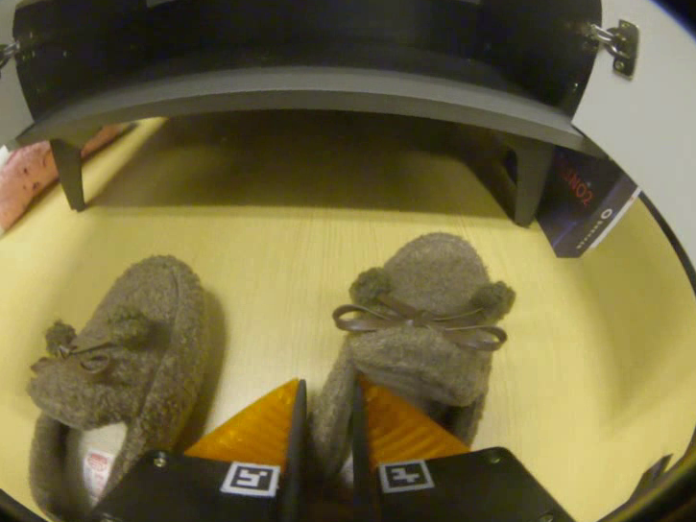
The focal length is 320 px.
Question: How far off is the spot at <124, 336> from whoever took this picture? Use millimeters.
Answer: 95 millimeters

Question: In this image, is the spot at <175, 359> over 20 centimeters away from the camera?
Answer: no

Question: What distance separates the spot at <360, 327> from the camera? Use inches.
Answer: 5 inches

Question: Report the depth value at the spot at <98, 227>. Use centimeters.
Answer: 22 centimeters

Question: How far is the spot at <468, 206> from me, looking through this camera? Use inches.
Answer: 11 inches

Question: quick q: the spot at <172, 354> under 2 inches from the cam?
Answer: no

